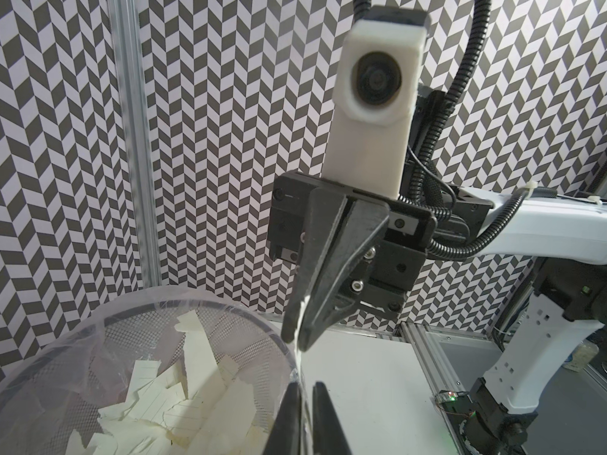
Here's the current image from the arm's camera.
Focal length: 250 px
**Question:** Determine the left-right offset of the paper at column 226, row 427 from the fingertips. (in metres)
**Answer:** 0.075 m left

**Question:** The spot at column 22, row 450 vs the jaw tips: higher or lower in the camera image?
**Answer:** lower

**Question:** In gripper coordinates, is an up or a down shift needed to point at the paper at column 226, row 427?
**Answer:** down

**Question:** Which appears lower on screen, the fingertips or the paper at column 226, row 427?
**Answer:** the paper at column 226, row 427

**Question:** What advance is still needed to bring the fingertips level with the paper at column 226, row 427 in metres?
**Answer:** 0.098 m

